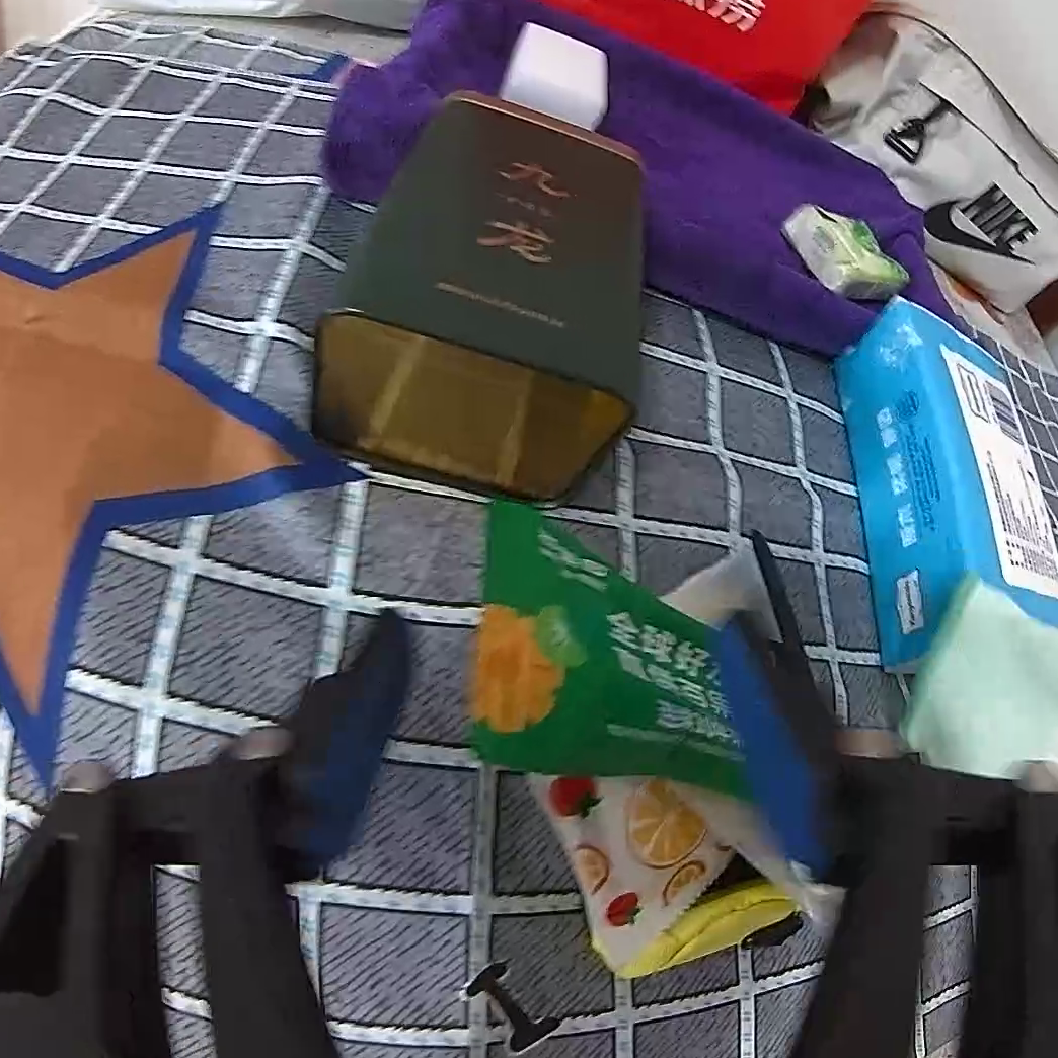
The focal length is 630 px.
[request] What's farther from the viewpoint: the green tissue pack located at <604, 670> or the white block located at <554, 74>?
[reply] the white block
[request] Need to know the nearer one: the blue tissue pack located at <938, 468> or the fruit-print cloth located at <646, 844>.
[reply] the fruit-print cloth
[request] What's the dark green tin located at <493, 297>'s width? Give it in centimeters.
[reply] 7.5 cm
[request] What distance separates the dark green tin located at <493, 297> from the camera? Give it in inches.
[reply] 5.6 in
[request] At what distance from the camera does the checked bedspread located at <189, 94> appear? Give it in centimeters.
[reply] 22.0 cm
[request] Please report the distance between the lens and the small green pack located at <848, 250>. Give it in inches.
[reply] 11.8 in
